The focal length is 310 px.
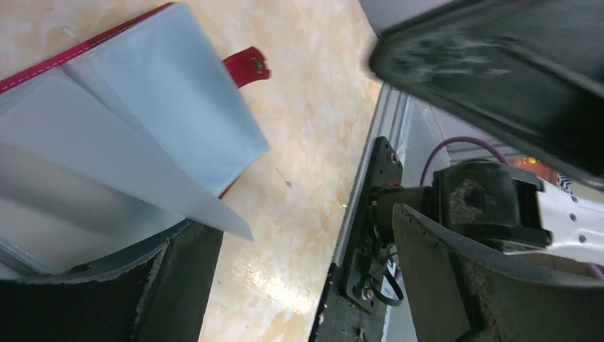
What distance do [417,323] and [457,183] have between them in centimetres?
17.9

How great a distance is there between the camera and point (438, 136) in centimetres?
59.5

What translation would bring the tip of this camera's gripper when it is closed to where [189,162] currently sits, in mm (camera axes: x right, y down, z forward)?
(-65, -24, 20)

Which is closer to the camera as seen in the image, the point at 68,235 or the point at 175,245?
the point at 175,245

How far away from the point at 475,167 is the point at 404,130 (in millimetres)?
213

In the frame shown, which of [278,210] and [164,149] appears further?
[278,210]

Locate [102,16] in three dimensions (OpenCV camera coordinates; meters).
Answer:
(-0.102, -0.077, 0.151)

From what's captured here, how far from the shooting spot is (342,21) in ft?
1.151

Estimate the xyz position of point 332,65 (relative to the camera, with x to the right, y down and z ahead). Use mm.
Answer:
(27, -111, 324)

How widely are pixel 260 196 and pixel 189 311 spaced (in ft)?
0.394

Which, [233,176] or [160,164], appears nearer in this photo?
[160,164]

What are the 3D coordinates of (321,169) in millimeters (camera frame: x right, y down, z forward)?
(14, -1, 288)

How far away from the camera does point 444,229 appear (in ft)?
0.354

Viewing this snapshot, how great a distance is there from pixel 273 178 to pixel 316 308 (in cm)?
11.8

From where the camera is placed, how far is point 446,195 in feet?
0.881

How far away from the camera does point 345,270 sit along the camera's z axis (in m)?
0.291

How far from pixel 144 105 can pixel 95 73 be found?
24 millimetres

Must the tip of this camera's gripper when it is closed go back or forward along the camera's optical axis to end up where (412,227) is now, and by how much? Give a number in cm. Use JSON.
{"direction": "back", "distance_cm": 2.9}

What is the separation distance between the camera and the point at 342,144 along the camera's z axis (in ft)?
1.055

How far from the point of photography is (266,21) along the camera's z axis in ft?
0.811

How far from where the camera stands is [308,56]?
29.0 cm

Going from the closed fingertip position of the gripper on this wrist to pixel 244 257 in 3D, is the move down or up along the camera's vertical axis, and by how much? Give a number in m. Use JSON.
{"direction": "down", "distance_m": 0.039}

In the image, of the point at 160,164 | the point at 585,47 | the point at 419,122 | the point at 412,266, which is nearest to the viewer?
the point at 585,47

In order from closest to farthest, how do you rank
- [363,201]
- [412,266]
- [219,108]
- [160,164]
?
[412,266] → [160,164] → [219,108] → [363,201]

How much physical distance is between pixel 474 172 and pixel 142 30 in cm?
25.6

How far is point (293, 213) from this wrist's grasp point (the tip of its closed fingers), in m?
0.104

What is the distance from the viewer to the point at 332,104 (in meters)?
0.314
